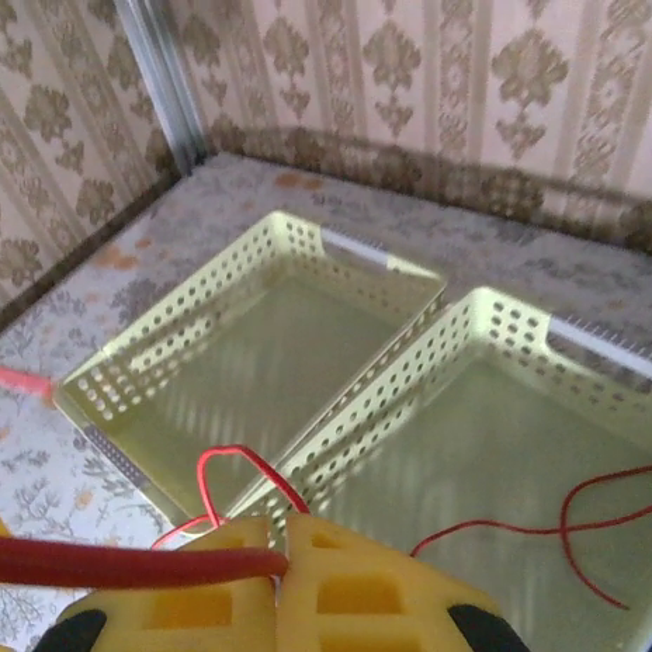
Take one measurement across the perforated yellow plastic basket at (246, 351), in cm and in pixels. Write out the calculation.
Real size ≈ 28.9 cm
Opposite edges: (118, 464), (380, 247)
Apparent size = √((380 − 118)² + (464 − 247)²) = 340 px
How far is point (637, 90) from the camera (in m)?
0.454
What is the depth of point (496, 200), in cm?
61.0
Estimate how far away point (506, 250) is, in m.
0.571
